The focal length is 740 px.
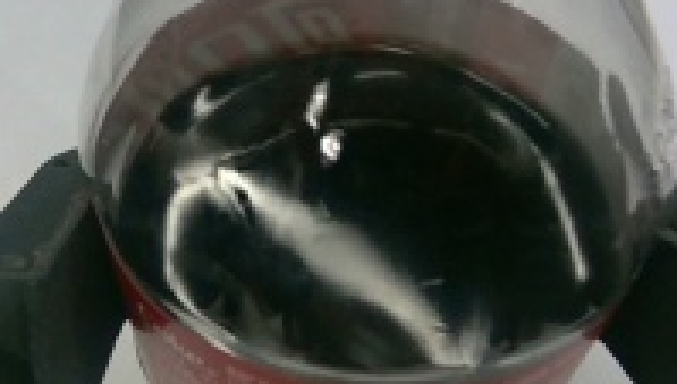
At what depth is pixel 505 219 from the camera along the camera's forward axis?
0.068 m

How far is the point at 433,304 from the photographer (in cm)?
6.7

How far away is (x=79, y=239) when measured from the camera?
0.255ft

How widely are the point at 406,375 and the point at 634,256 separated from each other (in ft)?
0.089

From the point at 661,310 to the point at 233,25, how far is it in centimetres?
5.7

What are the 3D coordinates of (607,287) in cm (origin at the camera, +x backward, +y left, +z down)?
(-7.4, -2.6, 0.9)

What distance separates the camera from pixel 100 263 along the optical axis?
8.4 centimetres

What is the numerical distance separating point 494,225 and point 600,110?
0.048 ft

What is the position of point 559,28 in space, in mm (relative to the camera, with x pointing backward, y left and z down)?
(-66, -19, -14)

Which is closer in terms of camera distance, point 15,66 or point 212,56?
point 212,56

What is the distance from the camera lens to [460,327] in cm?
6.8

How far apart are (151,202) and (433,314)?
2.9cm

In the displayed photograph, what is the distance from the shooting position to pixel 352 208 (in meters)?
0.067

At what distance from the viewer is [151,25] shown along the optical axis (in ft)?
0.237

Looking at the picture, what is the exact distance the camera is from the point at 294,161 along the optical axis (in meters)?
0.067

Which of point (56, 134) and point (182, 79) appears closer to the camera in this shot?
point (182, 79)

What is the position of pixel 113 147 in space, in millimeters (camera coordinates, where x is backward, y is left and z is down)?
(-74, 23, -5)

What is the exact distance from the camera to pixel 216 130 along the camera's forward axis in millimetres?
68

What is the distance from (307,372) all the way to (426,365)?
11mm

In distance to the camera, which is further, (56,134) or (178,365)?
(56,134)
